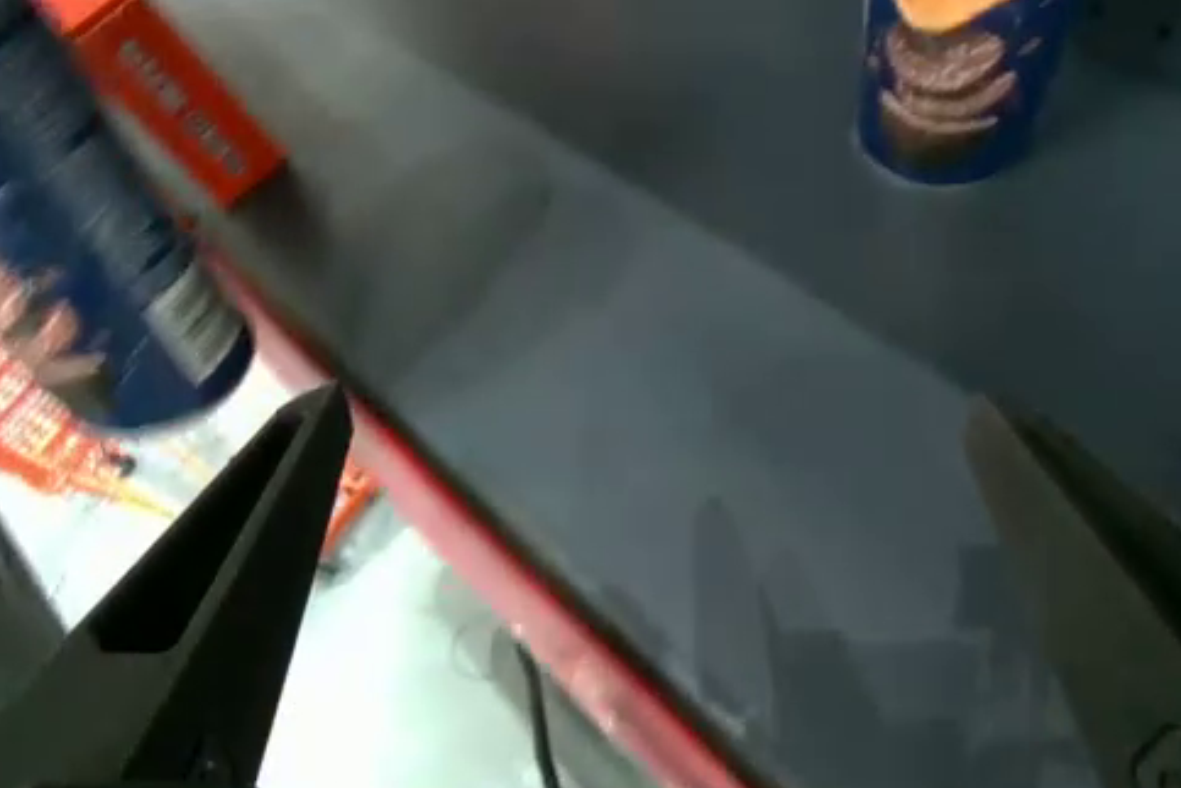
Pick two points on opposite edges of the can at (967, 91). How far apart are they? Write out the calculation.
Actual size ≈ 6.4 cm
Endpoints: (859, 91), (1045, 91)
Size in the image = 1045 - 859 = 186 px
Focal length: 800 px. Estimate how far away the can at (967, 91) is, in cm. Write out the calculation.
Depth = focal length × actual size / size in the image = 800 × 6.4 / 186 = 27.5 cm
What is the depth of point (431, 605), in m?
1.362
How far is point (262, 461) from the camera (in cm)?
10.4
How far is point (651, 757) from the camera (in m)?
0.271
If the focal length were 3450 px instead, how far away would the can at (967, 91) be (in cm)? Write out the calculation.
Depth = focal length × actual size / size in the image = 3450 × 6.4 / 186 = 118.7 cm
